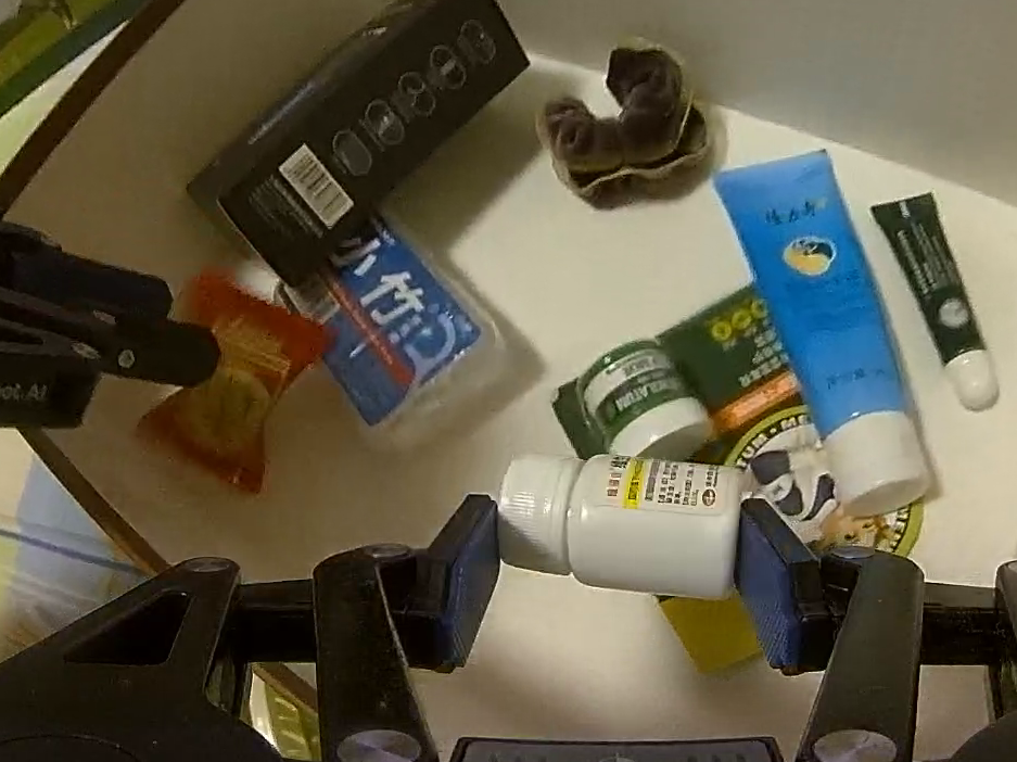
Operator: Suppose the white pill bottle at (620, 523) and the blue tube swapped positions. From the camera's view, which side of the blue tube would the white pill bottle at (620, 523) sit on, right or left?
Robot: right
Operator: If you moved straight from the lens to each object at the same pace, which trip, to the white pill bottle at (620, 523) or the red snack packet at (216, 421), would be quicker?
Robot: the white pill bottle
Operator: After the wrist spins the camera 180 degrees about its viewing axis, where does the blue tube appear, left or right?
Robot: left
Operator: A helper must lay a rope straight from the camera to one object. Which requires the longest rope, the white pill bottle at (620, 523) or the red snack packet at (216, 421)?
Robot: the red snack packet
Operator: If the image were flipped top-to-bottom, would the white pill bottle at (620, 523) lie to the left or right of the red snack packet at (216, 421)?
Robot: right
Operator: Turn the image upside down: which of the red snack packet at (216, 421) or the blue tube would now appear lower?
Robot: the blue tube
